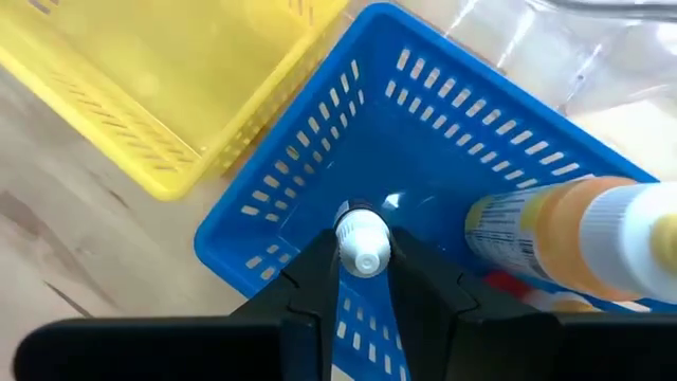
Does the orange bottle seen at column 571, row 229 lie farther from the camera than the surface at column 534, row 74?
No.
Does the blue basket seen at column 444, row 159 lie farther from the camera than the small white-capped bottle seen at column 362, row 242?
Yes.
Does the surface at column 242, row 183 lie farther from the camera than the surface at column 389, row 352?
No.
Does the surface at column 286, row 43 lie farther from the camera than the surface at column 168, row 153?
Yes.
